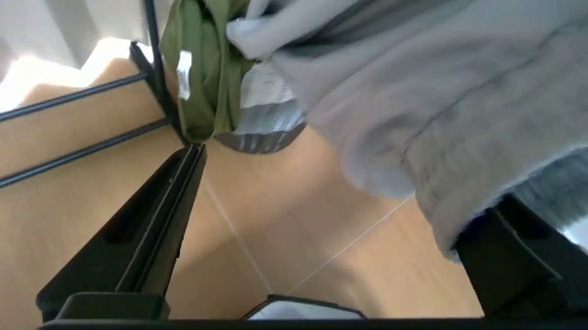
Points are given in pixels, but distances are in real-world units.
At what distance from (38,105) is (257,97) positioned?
0.594 m

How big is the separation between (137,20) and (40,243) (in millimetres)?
573

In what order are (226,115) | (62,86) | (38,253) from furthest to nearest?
(62,86) → (38,253) → (226,115)

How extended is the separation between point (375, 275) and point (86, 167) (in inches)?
29.92

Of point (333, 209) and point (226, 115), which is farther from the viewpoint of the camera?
point (333, 209)

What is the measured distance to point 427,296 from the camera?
0.798 metres

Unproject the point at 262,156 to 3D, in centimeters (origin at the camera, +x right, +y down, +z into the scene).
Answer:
(-7.9, -1.8, 83.7)

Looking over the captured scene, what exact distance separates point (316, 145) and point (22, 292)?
0.742 metres

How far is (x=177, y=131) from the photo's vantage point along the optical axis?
0.787m

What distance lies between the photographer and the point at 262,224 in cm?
75.2

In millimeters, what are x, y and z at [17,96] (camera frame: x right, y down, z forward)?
(-655, -158, 716)

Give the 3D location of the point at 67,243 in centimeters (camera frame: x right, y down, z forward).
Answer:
(-46.3, 16.9, 61.6)

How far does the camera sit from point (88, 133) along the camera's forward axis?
2.386 feet

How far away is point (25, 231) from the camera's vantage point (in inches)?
23.85

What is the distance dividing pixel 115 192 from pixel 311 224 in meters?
0.480

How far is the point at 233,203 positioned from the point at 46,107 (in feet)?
1.667

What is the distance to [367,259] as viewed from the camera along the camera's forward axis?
2.618ft

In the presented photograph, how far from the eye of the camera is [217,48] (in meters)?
0.362

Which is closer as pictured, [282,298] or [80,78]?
[282,298]

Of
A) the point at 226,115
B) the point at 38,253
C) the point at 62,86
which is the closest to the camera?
the point at 226,115

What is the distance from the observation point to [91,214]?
65.1 centimetres

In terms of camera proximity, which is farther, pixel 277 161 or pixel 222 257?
pixel 277 161

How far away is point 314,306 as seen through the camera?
1.470ft
